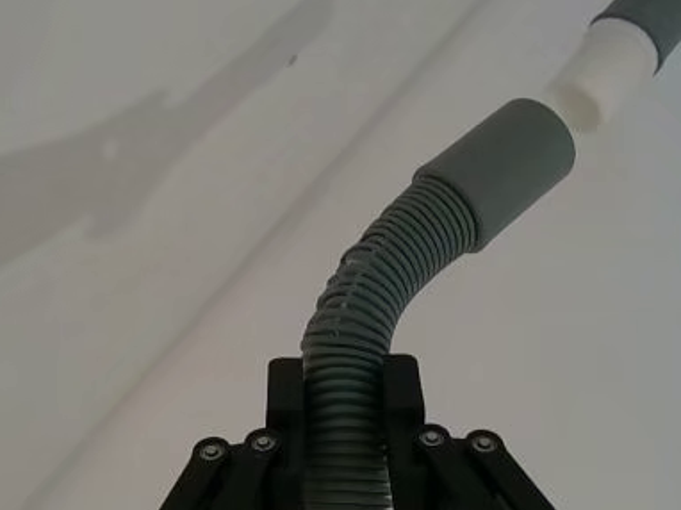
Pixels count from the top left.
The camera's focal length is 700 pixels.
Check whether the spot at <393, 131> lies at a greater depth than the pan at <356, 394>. No pan visible
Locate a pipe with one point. <346, 402>
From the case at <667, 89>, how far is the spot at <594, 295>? Not in the image
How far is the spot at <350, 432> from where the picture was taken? 16.2 cm
